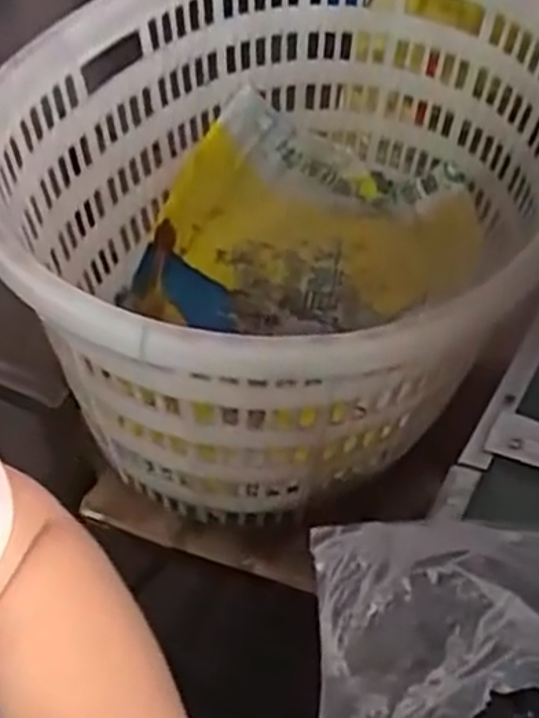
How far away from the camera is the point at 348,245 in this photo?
1.133 meters

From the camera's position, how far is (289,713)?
2.939ft

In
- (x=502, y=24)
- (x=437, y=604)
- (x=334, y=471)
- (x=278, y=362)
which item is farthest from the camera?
(x=502, y=24)

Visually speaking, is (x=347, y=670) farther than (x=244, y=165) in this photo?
No

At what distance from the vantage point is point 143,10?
3.024 feet

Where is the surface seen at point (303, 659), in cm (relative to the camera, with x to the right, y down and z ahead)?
(3.5, 31.8, 89.7)

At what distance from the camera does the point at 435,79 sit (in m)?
1.083

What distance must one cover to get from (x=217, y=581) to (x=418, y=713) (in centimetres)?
61.5

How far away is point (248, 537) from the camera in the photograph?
0.824 metres

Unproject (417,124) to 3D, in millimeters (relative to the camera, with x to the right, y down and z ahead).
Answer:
(184, -288, 1114)

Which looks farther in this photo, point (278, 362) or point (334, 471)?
point (334, 471)

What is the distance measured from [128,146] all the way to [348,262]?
0.307m

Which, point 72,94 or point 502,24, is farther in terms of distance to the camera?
point 502,24

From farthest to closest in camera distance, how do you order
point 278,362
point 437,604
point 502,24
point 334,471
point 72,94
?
point 502,24, point 72,94, point 334,471, point 278,362, point 437,604

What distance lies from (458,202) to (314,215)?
189mm

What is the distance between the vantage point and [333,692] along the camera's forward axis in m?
0.397

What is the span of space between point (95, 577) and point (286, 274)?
0.747m

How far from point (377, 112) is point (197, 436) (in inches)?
24.36

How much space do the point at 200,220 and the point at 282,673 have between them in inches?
21.24

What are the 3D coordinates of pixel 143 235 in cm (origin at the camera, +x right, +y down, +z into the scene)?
(-14.3, -13.9, 103.1)

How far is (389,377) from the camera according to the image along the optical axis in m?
0.635

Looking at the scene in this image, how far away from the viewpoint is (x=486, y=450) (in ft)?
1.700

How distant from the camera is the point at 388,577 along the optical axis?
1.304 feet
